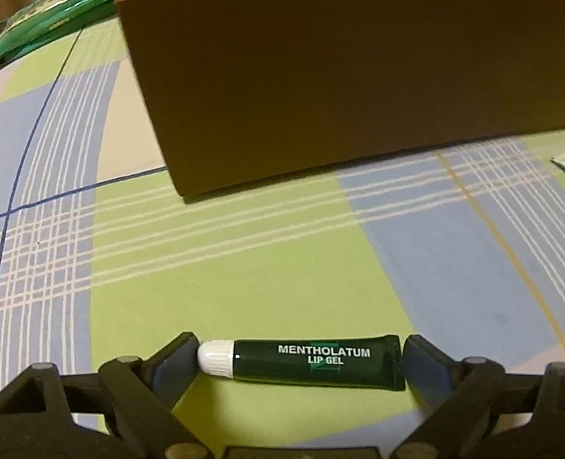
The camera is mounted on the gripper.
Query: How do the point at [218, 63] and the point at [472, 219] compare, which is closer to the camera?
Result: The point at [218, 63]
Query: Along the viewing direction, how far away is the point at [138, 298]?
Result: 18.3 centimeters
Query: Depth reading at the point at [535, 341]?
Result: 15.4 centimeters
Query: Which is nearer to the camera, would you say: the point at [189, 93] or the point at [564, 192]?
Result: The point at [189, 93]
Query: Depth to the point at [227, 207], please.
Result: 21.6 centimeters
